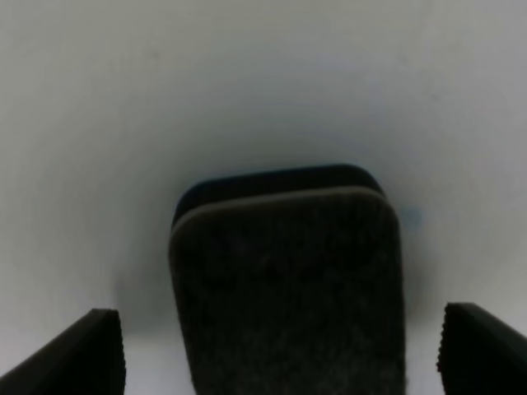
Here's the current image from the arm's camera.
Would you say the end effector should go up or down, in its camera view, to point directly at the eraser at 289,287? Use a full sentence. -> In the wrist camera image, pointing straight at the eraser at 289,287 requires the gripper to move up.
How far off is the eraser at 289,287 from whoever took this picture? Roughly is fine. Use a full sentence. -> The distance between the camera and the eraser at 289,287 comes out to 4 inches.
